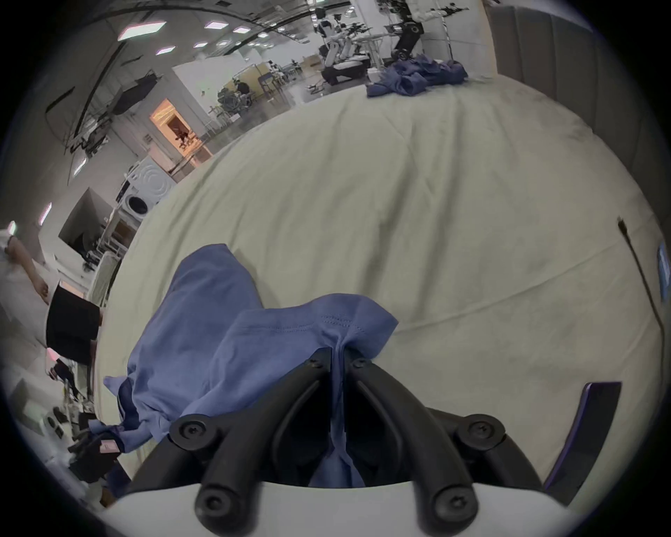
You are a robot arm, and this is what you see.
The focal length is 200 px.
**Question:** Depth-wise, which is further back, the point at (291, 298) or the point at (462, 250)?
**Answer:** The more distant is the point at (291, 298).

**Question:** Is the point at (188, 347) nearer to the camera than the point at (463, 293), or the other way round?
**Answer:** the point at (463, 293)

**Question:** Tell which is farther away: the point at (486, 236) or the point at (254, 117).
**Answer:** The point at (254, 117) is the farther one.

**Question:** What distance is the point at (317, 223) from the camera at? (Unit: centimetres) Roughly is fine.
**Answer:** Depth: 20 cm.

